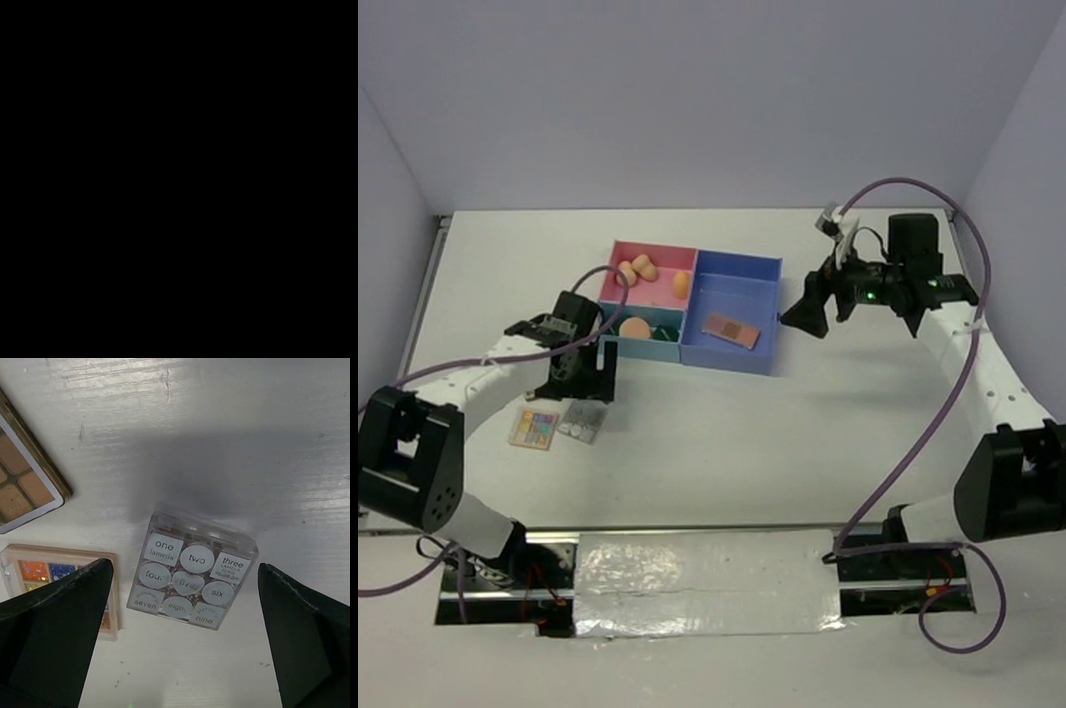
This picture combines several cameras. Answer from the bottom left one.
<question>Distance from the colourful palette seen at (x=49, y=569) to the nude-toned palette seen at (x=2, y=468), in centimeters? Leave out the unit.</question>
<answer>6.8</answer>
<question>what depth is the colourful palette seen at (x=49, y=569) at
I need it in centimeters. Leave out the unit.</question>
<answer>19.0</answer>
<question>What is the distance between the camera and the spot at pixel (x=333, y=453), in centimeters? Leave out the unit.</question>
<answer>13.9</answer>
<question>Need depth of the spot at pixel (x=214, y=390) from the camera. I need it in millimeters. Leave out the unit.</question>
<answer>131</answer>
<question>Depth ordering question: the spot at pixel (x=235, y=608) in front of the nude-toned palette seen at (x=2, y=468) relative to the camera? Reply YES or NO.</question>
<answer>NO</answer>
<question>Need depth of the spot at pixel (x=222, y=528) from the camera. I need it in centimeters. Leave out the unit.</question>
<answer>16.7</answer>
